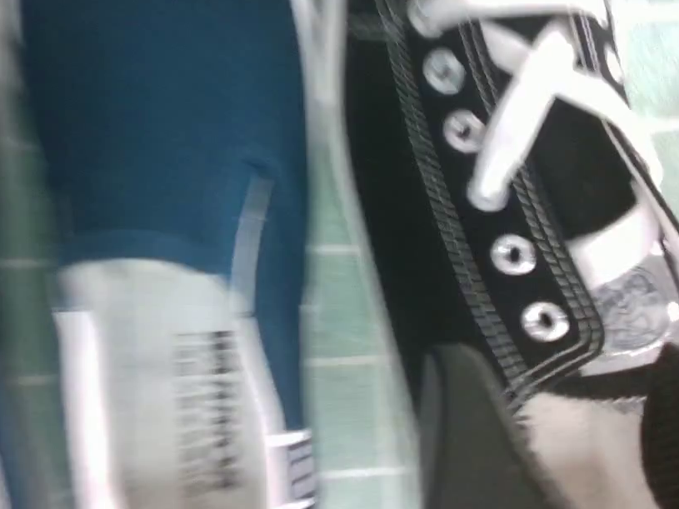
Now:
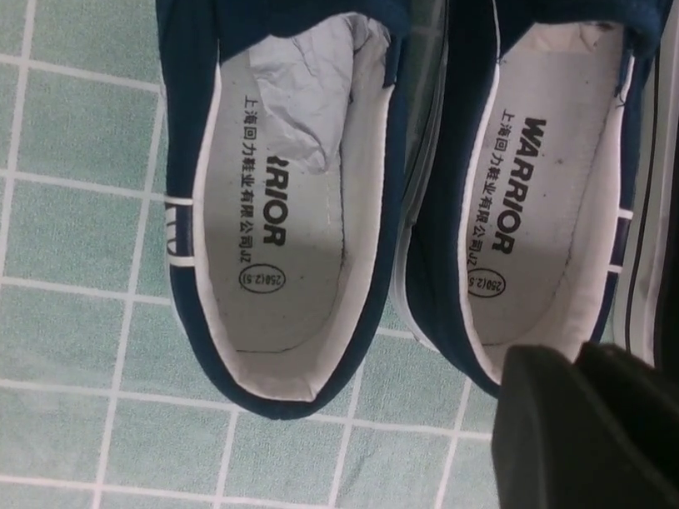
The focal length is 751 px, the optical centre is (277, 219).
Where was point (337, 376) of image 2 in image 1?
out of view
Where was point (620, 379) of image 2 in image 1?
on the gripper
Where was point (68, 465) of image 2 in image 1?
out of view
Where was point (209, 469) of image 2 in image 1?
out of view
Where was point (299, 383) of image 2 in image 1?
out of view
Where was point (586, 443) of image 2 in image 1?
on the gripper
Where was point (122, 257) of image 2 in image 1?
out of view
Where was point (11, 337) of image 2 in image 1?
out of view
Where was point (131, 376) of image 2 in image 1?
out of view
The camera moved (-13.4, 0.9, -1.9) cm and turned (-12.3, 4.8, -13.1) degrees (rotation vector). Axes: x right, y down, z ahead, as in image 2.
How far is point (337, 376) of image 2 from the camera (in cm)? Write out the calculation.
In image 1: out of view, so can't triangulate
Depth by eye ≈ 22.7 cm
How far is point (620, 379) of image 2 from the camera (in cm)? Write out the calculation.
In image 1: it moves with the camera, so can't triangulate
Depth by eye ≈ 10.2 cm
